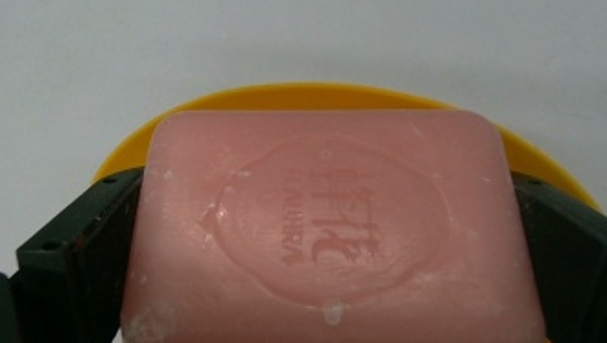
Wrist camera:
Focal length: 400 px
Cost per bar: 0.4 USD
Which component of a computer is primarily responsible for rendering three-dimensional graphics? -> The graphics processing unit
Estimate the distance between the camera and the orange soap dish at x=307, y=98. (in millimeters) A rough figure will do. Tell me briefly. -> Close to 103 mm.
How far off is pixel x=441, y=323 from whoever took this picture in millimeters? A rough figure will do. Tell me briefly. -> It's roughly 68 mm from the lens.
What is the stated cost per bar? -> The stated cost per bar is 0.4 USD.
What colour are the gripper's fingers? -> Black
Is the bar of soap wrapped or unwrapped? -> The bar of soap is unwrapped.
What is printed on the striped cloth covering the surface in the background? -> There is no striped cloth visible, as the background surface is plain and pale.
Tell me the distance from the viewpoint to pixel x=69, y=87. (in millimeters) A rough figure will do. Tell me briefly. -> 193 mm.
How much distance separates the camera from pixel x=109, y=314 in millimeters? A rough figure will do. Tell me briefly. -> Somewhere near 73 mm.
